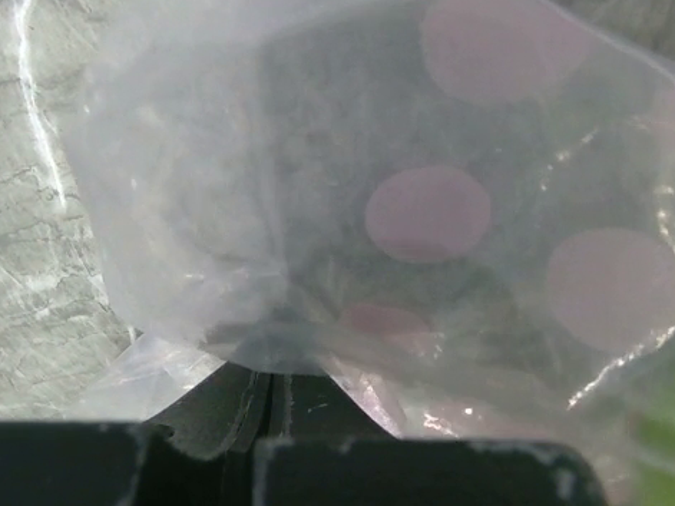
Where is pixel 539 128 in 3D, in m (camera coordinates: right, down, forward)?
(0.040, -0.025, 0.113)

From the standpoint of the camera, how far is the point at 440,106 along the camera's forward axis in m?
0.112

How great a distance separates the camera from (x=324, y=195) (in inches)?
4.98

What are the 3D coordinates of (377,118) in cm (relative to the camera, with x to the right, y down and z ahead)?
(0.8, -2.7, 11.4)

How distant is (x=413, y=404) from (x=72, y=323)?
0.338ft

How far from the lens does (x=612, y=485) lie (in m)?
0.176

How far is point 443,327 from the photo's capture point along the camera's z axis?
149 mm

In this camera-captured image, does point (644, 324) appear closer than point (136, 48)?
No

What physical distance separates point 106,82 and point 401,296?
0.084 meters

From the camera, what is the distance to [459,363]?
0.513 feet

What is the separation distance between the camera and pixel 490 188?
0.402 feet

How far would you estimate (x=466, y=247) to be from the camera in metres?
0.133

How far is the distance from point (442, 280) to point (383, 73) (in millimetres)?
54

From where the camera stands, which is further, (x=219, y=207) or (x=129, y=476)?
(x=219, y=207)

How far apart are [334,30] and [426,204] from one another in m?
0.042

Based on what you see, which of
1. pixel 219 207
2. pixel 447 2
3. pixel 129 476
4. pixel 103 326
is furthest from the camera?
pixel 103 326

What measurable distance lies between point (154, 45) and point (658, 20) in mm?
90

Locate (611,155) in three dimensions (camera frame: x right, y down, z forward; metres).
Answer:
(0.055, -0.020, 0.115)

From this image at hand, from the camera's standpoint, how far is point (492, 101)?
0.362 feet

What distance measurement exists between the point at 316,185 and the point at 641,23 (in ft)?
0.220

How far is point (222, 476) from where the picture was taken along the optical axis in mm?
45

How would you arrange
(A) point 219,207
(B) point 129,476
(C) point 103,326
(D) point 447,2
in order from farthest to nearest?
(C) point 103,326
(A) point 219,207
(D) point 447,2
(B) point 129,476

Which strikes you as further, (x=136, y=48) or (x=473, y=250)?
(x=473, y=250)
